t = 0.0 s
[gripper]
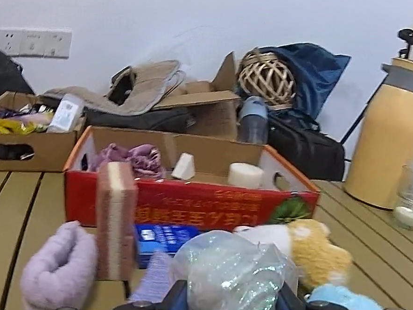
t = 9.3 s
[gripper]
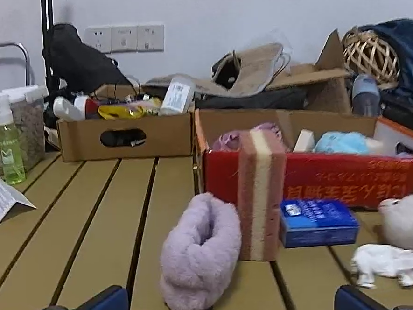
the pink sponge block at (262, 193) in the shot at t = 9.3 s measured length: 11 centimeters
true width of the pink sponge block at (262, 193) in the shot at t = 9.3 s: 4 centimeters
